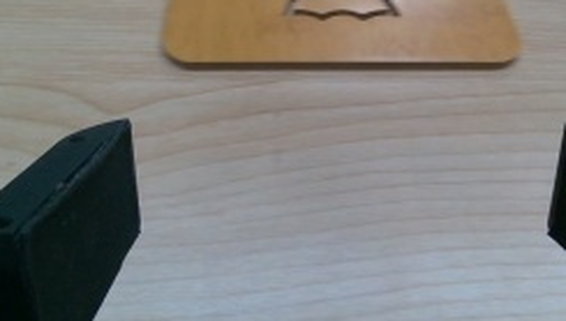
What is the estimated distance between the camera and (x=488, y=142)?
171mm

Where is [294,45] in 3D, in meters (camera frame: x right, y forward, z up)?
(0.005, 0.189, 0.044)

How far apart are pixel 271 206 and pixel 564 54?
13.4 centimetres

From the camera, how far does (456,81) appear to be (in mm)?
185

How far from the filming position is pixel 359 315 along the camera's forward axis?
141 millimetres

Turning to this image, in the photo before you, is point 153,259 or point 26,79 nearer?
point 153,259

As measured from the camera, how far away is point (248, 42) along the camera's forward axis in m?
0.189

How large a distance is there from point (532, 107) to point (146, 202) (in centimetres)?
13.9

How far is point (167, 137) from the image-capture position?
0.562 ft

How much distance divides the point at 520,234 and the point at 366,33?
3.61 inches

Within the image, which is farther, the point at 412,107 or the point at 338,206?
the point at 412,107

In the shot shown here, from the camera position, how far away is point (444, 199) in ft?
0.523

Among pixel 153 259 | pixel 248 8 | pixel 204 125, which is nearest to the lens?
pixel 153 259

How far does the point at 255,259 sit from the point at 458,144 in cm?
7.9

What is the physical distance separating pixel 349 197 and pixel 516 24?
0.362 feet

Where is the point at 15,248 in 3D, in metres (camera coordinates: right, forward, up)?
(-0.032, 0.063, -0.011)

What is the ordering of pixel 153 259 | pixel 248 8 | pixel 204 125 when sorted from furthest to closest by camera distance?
pixel 248 8 → pixel 204 125 → pixel 153 259

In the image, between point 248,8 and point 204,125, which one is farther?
point 248,8

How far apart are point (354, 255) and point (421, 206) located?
0.090 feet

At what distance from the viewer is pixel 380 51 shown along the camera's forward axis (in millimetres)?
187

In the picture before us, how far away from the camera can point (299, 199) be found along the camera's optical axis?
159 millimetres

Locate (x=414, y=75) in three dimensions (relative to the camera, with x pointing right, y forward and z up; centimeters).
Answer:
(5.0, 18.6, 3.2)

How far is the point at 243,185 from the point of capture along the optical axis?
162 millimetres
